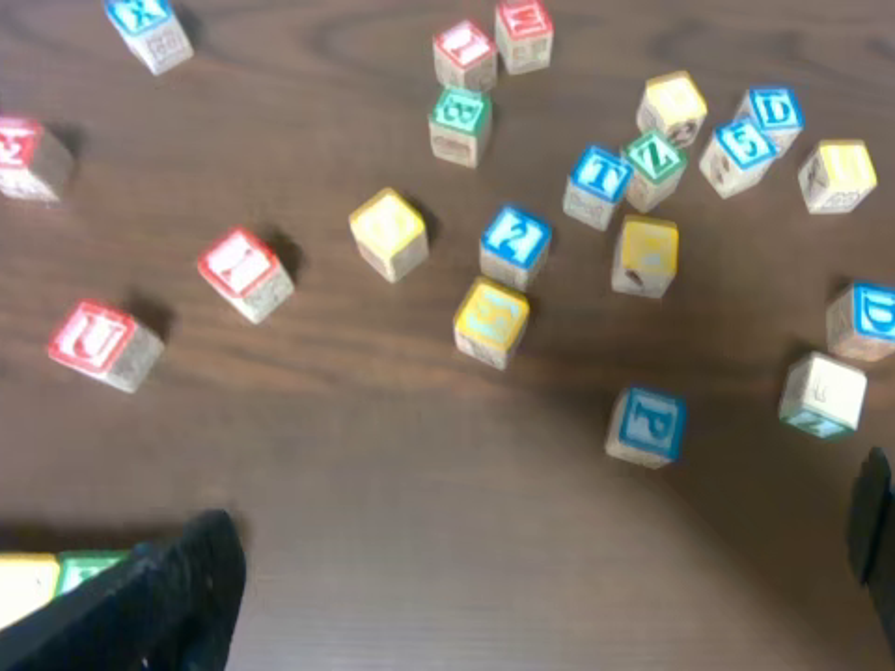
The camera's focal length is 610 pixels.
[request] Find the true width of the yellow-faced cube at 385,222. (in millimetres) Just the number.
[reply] 39
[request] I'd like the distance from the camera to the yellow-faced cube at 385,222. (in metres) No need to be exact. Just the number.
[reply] 0.33
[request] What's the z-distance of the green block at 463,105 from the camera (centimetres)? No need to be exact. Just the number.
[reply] 36
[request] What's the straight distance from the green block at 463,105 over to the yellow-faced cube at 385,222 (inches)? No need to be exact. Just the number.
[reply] 4
